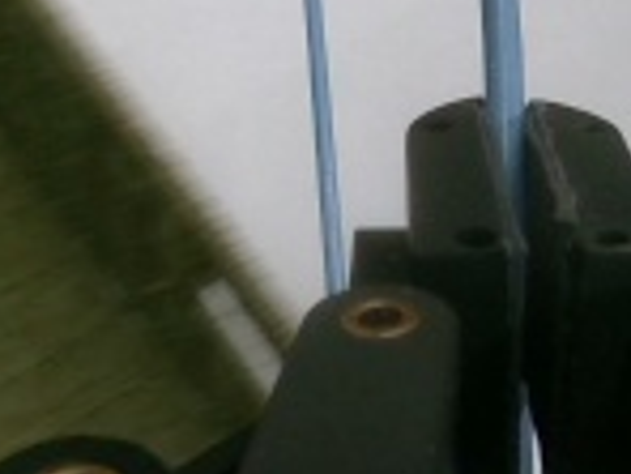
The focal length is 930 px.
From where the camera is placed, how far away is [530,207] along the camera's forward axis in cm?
10.4

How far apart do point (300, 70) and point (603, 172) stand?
0.323m

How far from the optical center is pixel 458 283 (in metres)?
0.089

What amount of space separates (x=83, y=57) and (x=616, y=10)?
325 millimetres

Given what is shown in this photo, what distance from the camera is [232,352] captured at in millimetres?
279

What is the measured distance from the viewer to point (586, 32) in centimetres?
46.6

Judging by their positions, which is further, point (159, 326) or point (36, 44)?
point (159, 326)

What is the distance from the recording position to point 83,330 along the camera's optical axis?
0.331 m

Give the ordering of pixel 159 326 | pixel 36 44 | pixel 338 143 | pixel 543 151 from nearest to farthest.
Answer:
1. pixel 543 151
2. pixel 36 44
3. pixel 159 326
4. pixel 338 143

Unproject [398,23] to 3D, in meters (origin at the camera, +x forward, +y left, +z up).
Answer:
(0.440, -0.041, 0.101)

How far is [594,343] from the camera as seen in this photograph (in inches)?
3.40

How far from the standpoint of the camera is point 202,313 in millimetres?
282

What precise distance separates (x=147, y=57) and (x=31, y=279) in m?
0.112

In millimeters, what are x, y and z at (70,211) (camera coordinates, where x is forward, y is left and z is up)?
(344, 85, 9)

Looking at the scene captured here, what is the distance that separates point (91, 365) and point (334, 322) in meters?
0.258

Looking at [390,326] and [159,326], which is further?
[159,326]

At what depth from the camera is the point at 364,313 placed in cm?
8.2
